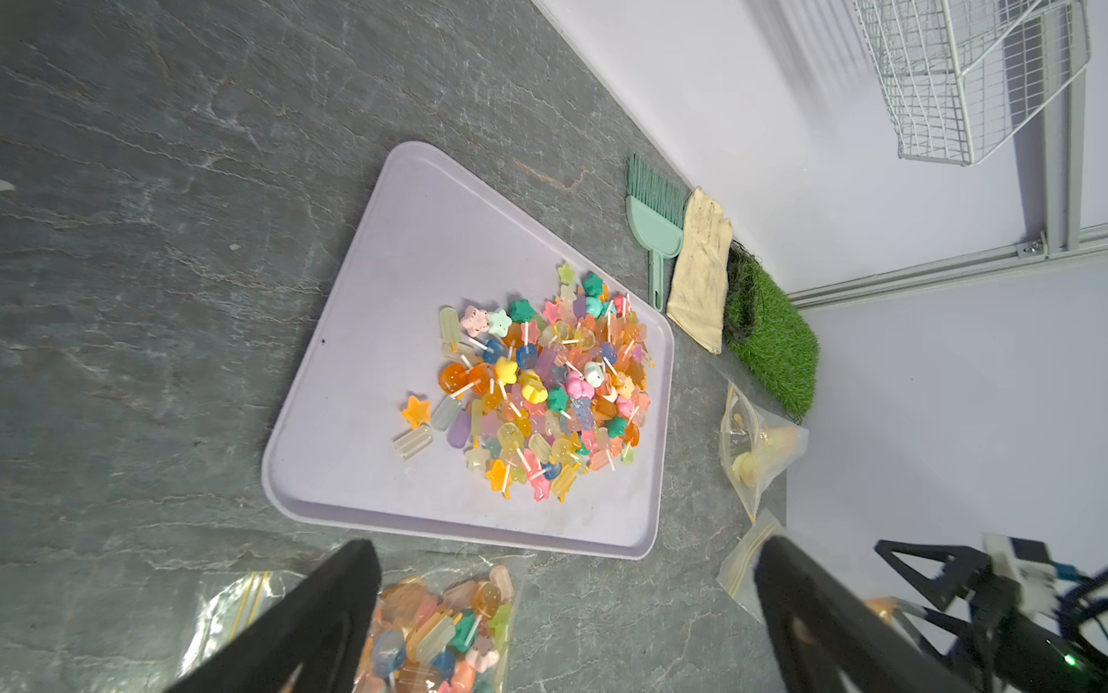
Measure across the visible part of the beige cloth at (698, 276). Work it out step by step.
Actual size ≈ 22.6 cm
Edge pixels: (693, 338), (706, 195)
Size in the image = sqrt((706 - 693)^2 + (338 - 195)^2) = 144 px
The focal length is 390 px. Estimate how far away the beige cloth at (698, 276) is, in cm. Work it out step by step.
Distance from the camera = focal length * actual size / size in the image = 390 * 22.6 / 144 = 61.2 cm
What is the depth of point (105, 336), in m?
0.196
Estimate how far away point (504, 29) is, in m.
0.404
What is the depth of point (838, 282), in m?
0.818
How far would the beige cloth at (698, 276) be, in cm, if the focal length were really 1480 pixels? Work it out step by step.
Distance from the camera = focal length * actual size / size in the image = 1480 * 22.6 / 144 = 232.3 cm
